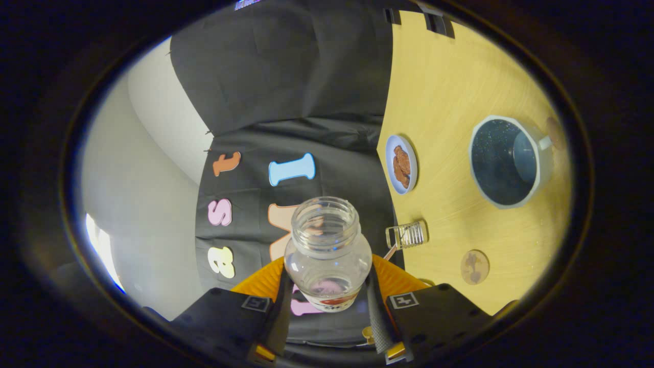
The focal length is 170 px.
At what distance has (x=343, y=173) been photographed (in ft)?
2.921

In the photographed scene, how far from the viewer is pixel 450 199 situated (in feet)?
0.928

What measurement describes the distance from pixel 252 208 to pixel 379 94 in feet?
3.655

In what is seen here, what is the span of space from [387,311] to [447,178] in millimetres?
324

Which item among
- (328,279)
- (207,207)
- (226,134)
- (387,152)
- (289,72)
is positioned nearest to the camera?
(328,279)

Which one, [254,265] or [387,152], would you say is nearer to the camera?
[387,152]

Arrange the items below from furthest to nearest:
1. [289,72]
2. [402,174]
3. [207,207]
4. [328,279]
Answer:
1. [207,207]
2. [289,72]
3. [402,174]
4. [328,279]

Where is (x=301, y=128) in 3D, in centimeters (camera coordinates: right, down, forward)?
(-20.2, -48.6, 105.9)

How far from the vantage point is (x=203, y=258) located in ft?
2.612

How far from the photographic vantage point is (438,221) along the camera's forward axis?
33.3cm

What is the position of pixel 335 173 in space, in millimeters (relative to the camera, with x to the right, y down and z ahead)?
(21, -107, 899)

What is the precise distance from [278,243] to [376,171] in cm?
65.8

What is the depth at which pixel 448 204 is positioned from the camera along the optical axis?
291mm

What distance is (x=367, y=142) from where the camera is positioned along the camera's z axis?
95.8cm

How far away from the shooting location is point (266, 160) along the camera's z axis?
1023mm

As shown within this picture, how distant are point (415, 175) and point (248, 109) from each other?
3.928 ft

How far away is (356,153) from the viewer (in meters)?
0.914

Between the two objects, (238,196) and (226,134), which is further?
(226,134)

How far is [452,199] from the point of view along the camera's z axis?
10.76 inches

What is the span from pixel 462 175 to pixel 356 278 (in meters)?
0.282

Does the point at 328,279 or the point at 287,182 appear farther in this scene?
the point at 287,182

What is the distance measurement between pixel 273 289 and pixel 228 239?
984 millimetres

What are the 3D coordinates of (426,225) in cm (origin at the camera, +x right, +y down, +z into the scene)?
(25.3, 10.7, 38.6)
